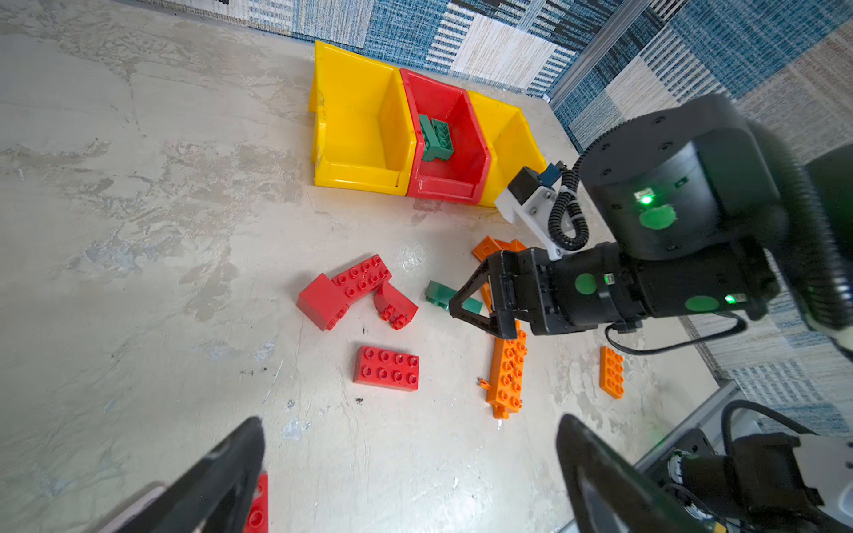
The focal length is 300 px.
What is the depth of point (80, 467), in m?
0.21
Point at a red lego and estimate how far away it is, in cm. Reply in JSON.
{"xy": [383, 367], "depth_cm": 29.9}
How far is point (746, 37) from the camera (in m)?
0.54
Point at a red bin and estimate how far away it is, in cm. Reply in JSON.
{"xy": [442, 101], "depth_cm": 49.0}
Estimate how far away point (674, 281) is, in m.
0.19
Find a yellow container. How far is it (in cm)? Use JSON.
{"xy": [362, 154], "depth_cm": 43.9}
